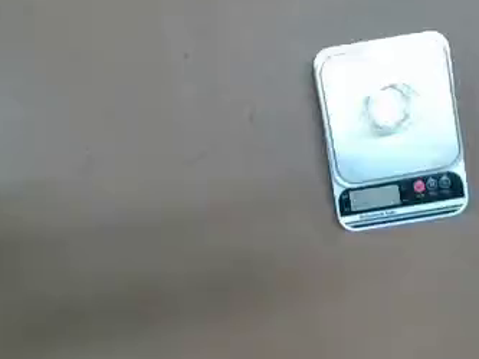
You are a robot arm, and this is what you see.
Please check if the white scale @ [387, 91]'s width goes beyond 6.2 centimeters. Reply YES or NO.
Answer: YES
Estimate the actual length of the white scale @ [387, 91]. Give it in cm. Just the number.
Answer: 20.2
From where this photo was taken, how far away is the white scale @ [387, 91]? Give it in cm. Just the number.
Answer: 59.2
